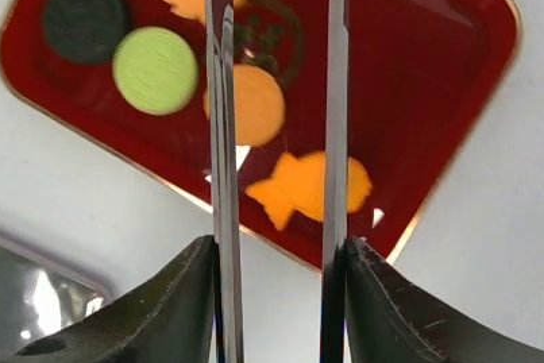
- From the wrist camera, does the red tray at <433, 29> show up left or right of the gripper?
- right
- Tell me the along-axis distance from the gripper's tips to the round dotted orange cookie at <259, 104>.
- 12.6 centimeters
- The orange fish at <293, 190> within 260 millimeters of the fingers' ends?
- yep
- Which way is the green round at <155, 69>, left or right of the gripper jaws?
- left
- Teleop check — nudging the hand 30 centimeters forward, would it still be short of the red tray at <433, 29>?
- nope
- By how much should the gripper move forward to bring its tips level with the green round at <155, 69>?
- 14.2 centimeters
